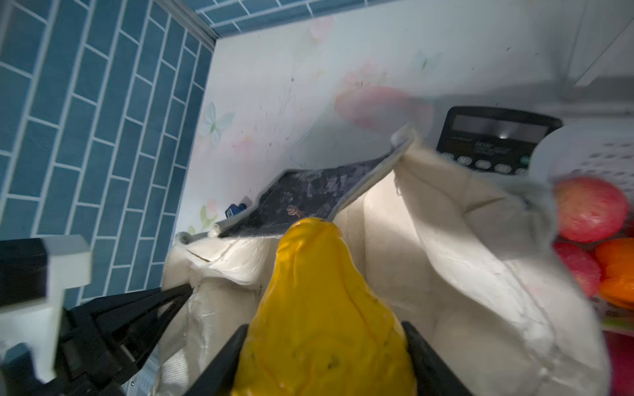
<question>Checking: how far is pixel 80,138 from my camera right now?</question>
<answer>approx. 17.2 inches</answer>
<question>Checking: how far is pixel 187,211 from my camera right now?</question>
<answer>approx. 21.9 inches</answer>
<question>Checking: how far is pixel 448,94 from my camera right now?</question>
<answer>approx. 13.6 inches</answer>
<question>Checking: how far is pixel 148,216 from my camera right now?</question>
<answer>approx. 22.2 inches</answer>
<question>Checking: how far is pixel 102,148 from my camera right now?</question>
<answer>approx. 18.4 inches</answer>
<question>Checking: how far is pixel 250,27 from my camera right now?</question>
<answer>approx. 22.3 inches</answer>
